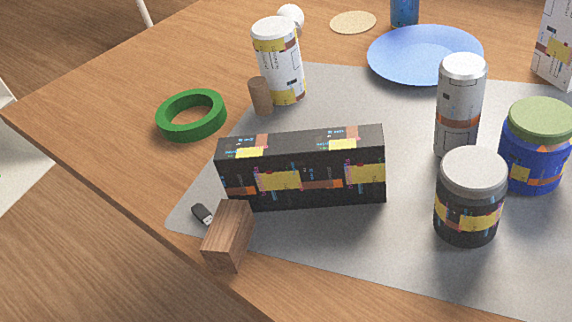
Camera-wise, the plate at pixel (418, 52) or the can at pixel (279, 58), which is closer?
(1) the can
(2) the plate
(1)
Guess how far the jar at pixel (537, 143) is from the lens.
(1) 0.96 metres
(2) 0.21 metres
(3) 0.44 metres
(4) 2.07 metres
(3)
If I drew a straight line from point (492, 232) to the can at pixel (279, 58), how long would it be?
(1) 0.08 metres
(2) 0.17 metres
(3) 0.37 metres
(3)
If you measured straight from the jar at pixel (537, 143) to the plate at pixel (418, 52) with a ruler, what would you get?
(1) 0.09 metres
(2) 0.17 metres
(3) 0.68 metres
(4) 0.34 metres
(4)
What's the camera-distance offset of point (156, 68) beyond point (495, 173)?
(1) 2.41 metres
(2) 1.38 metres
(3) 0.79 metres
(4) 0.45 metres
(4)
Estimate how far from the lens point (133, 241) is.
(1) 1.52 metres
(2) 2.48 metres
(1)
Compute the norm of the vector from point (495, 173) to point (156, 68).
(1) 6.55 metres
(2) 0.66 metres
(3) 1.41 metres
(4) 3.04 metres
(2)
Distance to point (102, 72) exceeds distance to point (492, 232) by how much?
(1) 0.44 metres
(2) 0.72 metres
(1)
